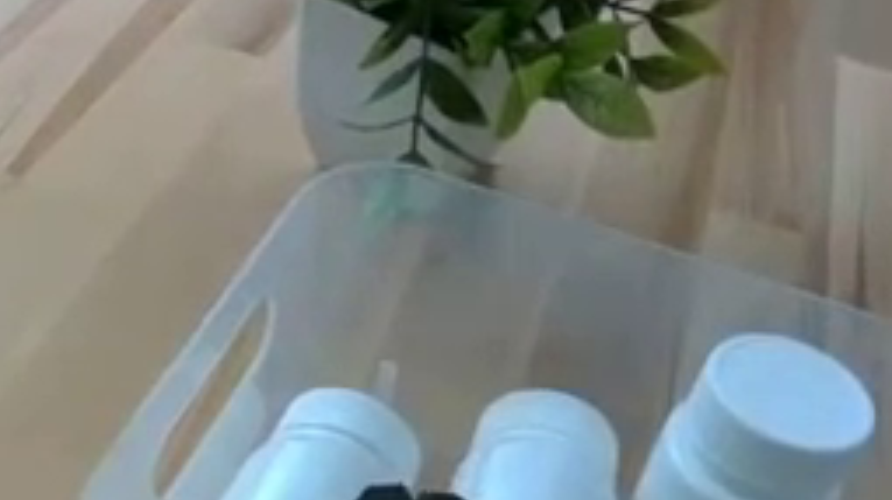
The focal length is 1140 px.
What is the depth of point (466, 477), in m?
0.264
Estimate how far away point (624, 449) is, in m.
0.319
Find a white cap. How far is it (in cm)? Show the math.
Location: (778, 414)
Edges: (698, 379), (855, 457)
Span in pixels = sqrt((855 - 698)^2 + (457 - 379)^2) = 175 px
True span: about 3.6 cm
Distance from the camera = focal length * true span / span in pixels = 1140 * 3.6 / 175 = 23.5 cm
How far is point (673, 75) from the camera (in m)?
0.336
